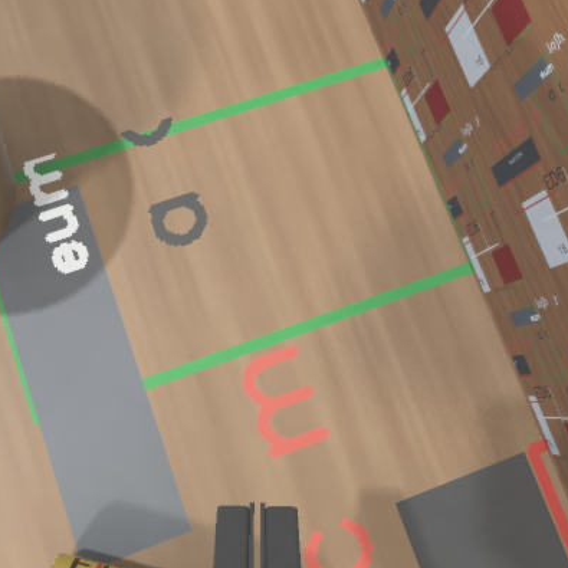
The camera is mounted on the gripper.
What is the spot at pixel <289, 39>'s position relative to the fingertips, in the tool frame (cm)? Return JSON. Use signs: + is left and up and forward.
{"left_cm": -1.0, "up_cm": 3.8, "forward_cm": 17.7}
